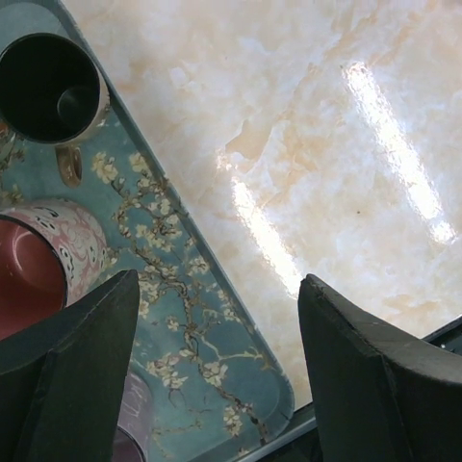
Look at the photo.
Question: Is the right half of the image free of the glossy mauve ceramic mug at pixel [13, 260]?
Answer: Yes.

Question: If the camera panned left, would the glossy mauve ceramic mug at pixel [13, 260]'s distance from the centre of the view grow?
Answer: No.

